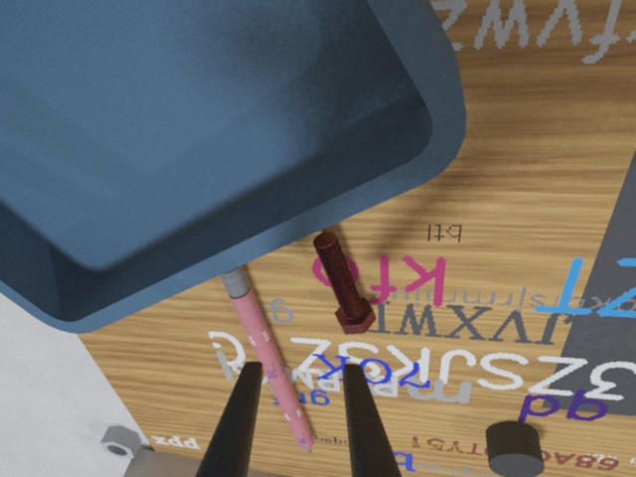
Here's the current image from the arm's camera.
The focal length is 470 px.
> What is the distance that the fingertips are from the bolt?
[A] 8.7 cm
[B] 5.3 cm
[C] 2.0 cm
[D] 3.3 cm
[D]
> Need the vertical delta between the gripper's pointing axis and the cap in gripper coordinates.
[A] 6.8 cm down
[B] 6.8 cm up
[A]
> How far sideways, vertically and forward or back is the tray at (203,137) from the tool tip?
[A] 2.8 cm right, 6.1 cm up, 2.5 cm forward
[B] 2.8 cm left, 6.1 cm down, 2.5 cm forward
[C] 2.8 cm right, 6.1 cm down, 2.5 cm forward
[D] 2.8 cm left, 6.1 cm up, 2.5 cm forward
[D]
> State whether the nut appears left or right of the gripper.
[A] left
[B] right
[A]
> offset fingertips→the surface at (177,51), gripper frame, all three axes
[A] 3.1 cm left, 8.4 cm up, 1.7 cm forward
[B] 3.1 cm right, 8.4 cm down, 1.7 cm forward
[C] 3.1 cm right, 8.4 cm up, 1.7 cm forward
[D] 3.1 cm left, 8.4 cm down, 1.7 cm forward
[A]
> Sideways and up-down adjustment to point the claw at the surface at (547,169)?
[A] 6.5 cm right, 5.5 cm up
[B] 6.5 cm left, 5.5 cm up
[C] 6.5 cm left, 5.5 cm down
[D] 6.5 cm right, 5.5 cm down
[A]
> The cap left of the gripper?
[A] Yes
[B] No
[B]
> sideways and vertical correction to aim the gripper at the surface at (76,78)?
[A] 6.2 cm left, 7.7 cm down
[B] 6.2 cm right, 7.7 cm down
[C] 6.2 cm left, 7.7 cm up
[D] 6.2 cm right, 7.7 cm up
[C]
